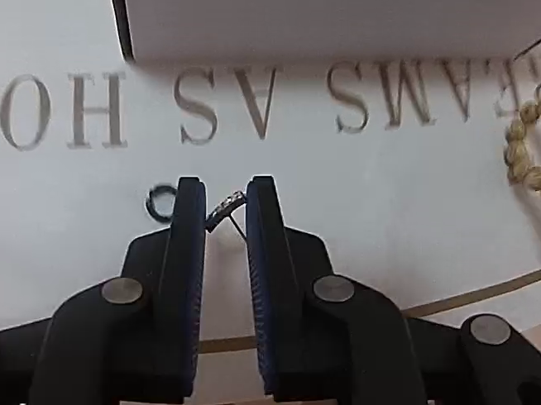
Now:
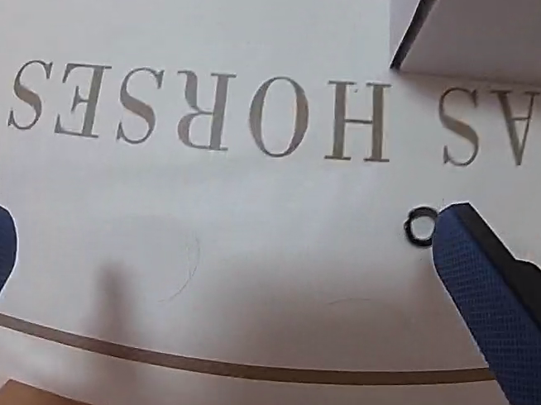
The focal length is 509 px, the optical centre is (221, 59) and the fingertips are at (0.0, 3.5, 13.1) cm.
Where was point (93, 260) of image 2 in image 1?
out of view
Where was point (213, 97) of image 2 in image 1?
out of view
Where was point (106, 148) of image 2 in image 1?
out of view
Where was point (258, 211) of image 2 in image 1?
[11, 200]
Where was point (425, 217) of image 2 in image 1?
[166, 195]
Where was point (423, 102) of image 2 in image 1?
[158, 86]
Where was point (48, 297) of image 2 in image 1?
out of view
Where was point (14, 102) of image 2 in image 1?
out of view
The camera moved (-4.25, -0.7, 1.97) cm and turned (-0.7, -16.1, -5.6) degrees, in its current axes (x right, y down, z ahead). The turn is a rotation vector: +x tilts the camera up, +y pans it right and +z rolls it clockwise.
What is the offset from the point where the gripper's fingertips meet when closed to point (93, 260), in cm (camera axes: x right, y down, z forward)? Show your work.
In image 1: out of view, so can't triangulate
Depth: about 16.3 cm
Right of the camera: about -4.4 cm
Down from the camera: about 7.0 cm
Offset = (right, down, depth) - fingertips = (-4.4, 7.0, 16.3) - (0.0, 3.5, 13.1) = (-4.4, 3.5, 3.2) cm
Is that point where the fingertips would close? no
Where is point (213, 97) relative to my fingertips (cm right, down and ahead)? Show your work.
In image 1: out of view, so can't triangulate
Depth: about 18.0 cm
Right of the camera = (x - centre x) * depth / focal length = (213 - 221) * 18.0 / 509 = -0.3 cm
Down from the camera = (y - centre y) * depth / focal length = (97 - 59) * 18.0 / 509 = 1.3 cm
Offset = (right, down, depth) - fingertips = (-0.3, 1.3, 18.0) - (0.0, 3.5, 13.1) = (-0.3, -2.2, 4.9) cm
Is that point where the fingertips would close? no
